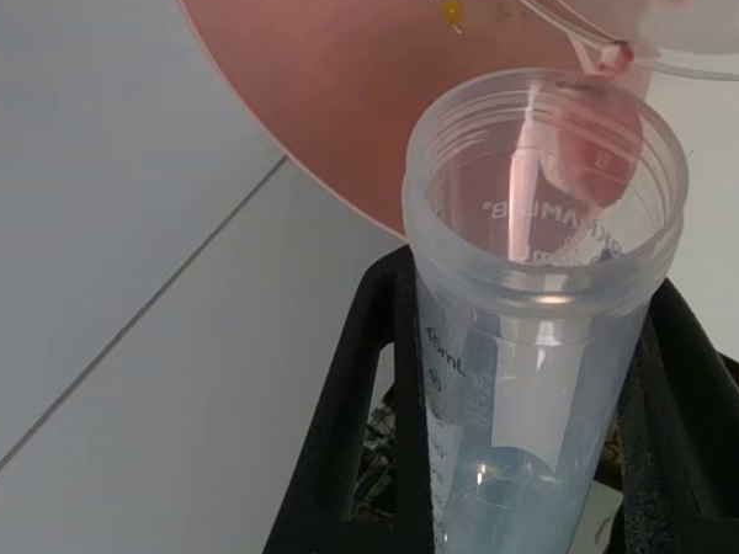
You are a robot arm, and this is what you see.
depth to the surface at <327, 52> = 11.2 in
range to the surface at <288, 177> = 18.3 in
deeper object, the surface at <120, 57> vs the surface at <726, 411> = the surface at <120, 57>
more distant of the surface at <322, 484> / the surface at <327, 224> = the surface at <327, 224>
